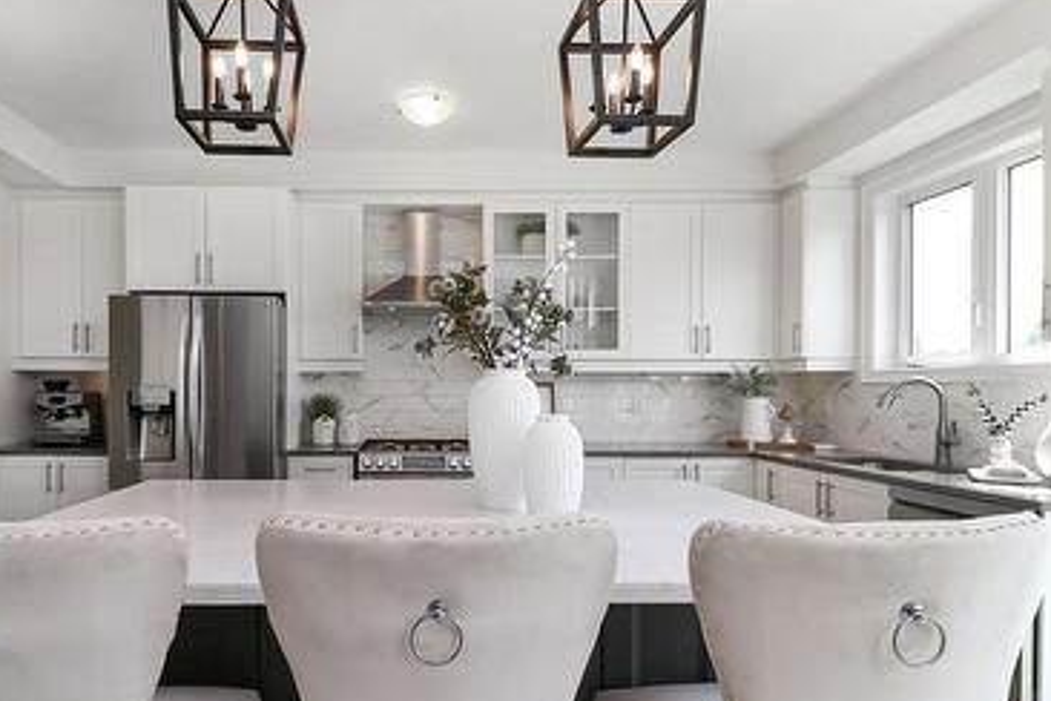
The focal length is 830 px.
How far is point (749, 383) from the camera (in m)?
4.586
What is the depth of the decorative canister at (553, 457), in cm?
189.8
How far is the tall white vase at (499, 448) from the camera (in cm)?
212.1
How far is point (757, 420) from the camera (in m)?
4.555
